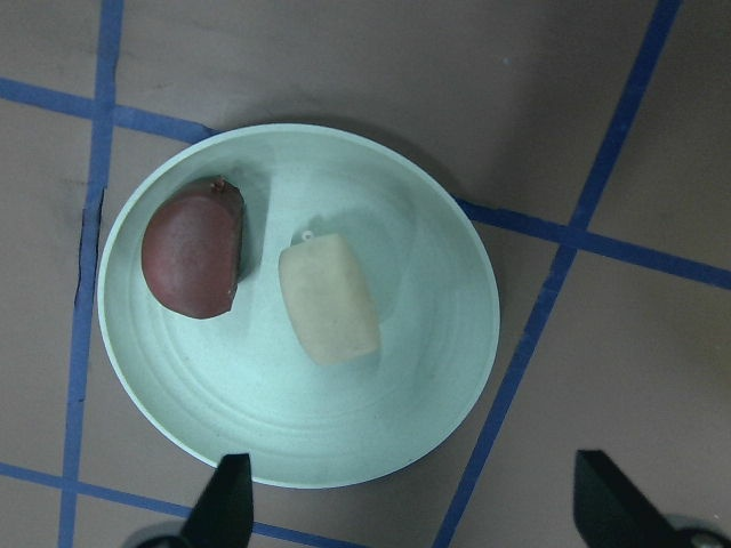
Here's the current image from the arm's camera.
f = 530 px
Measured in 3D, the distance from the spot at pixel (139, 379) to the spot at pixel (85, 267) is 7 cm.
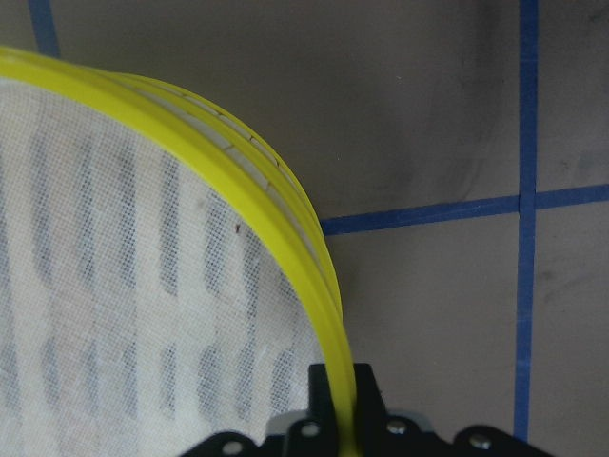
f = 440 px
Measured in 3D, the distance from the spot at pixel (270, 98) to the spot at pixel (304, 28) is 4 cm.
